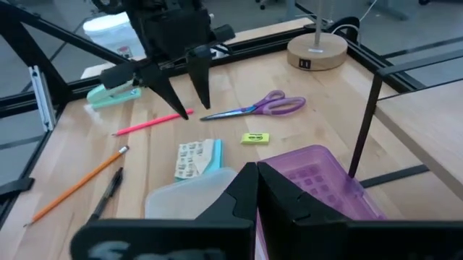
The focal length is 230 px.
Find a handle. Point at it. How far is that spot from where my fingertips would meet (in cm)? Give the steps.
Where the fingertips would meet: pixel (255, 171), depth ≈ 10.9 cm
Handle: pixel (293, 103), depth ≈ 46.8 cm
Ahead = object depth − fingertip depth = 46.8 − 10.9 = 35.9 cm
Right of the fingertips ≈ 11.1 cm
Down from the fingertips ≈ -7.4 cm
Straight-line distance = √(ahead² + right² + down²) = √(35.9² + 11.1² + (-7.4)²) = 38.3 cm
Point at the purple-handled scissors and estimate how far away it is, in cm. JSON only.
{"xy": [273, 101], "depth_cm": 46.7}
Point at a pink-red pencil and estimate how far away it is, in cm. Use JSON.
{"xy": [160, 120], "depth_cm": 48.5}
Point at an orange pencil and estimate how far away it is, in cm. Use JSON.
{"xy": [124, 149], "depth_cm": 43.7}
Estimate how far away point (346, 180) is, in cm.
30.9
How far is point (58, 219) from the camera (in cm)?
35.2
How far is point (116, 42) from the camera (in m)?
1.874
